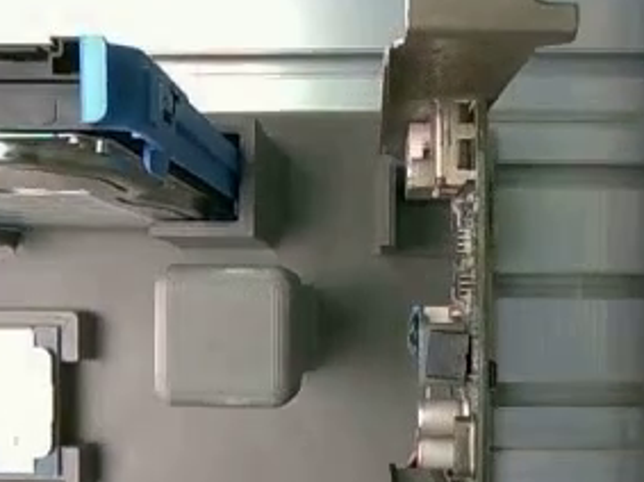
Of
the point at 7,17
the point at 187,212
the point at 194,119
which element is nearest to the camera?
the point at 194,119

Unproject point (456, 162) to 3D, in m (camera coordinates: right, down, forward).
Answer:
(0.023, -0.013, 0.151)

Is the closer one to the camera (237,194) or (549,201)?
(237,194)

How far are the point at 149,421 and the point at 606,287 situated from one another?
6.76 inches

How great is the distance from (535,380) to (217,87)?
0.16 m

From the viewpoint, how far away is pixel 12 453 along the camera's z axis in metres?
0.31

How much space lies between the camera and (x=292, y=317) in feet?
0.60

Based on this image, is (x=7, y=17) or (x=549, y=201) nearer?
(x=549, y=201)

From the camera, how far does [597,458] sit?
31.2cm

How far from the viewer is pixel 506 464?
316mm

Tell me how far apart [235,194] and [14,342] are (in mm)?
98

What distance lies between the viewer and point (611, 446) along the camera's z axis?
1.023 ft

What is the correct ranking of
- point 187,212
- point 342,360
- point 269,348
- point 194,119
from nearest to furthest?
point 269,348, point 194,119, point 187,212, point 342,360

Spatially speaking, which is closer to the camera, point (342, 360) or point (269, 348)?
point (269, 348)

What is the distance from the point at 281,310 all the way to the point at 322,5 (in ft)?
0.60

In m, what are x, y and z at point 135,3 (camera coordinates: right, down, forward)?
(-0.067, -0.085, 0.343)

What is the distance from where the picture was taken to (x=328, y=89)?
33.3 centimetres

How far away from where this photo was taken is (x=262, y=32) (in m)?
0.34

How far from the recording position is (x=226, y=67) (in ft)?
1.11

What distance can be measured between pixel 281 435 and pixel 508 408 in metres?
0.08

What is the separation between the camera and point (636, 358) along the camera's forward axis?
31.3cm

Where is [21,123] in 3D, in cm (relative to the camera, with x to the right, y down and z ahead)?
(-5.7, -2.2, 18.0)
